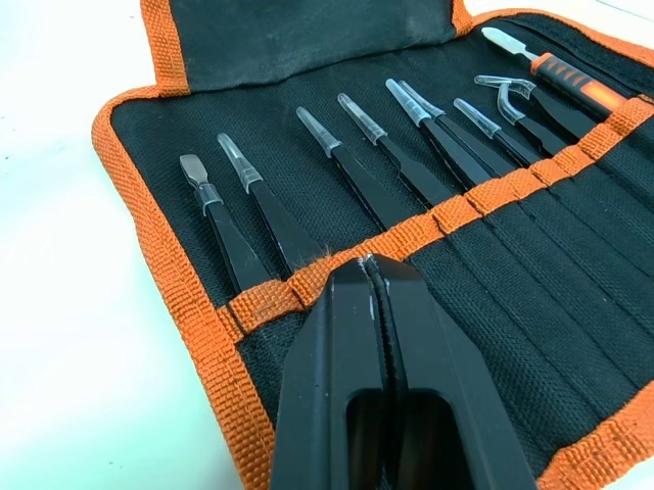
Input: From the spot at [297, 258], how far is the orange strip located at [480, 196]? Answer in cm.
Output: Approximately 6.2 centimeters
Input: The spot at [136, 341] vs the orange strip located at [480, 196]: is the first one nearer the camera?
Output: Yes
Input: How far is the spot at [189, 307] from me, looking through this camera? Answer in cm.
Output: Approximately 10.0 centimeters
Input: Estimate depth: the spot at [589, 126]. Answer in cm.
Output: Approximately 15.6 centimeters
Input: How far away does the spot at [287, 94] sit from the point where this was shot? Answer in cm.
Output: Approximately 15.4 centimeters
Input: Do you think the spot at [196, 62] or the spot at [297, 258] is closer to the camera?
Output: The spot at [297, 258]
